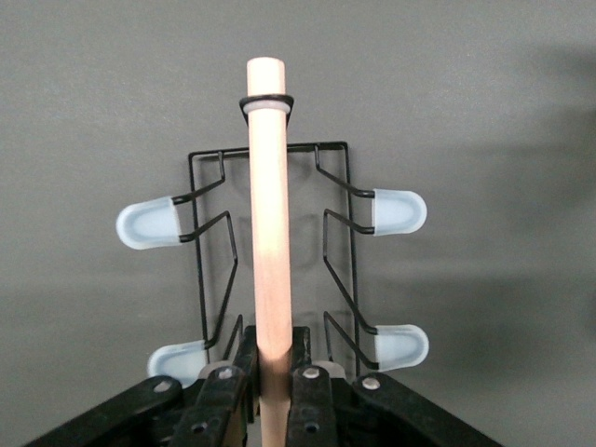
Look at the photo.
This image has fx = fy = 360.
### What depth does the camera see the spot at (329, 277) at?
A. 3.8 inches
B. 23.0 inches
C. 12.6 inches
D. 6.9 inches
C

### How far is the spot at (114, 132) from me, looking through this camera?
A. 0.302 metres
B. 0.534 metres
A

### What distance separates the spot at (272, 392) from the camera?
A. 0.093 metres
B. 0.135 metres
B

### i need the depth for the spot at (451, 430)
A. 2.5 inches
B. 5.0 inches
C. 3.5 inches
C

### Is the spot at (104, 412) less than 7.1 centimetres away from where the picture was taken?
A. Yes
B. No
B

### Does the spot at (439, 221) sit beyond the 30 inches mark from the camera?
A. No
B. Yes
A

